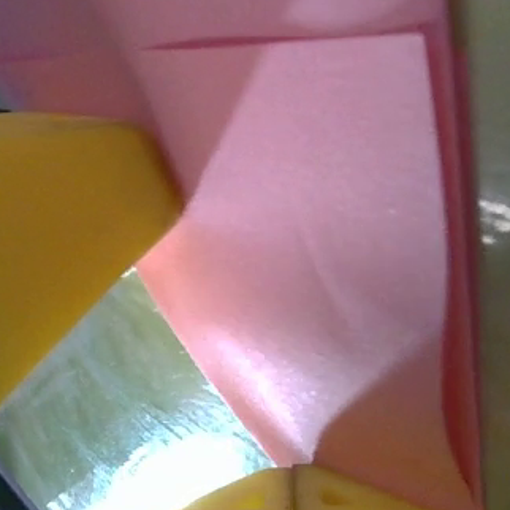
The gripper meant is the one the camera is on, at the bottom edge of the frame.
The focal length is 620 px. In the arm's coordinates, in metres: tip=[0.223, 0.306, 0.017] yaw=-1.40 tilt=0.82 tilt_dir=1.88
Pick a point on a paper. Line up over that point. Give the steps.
Paper: at (309, 222)
Spot straight below the gripper: (305, 484)
Offset right in the picture ~ 0.003 m
Offset up in the picture ~ 0.046 m
Picture right, in the arm's axes = (cos(yaw), sin(yaw)) = (cos(-1.40), sin(-1.40)) = (0.170, -0.985)
Picture up, in the arm's axes = (-sin(yaw), cos(yaw)) = (0.985, 0.170)
Move = offset right * picture right + offset up * picture up = 0.003 * (0.170, -0.985) + 0.046 * (0.985, 0.170) = (0.046, 0.005) m
New position = tip + move = (0.223, 0.306) + (0.046, 0.005) = (0.269, 0.311) m
Distance to move = sqrt(0.046**2 + 0.005**2) = 0.046 m
Lined up to begin with (within 0.02 m)? 0.046 >= 0.02, so no
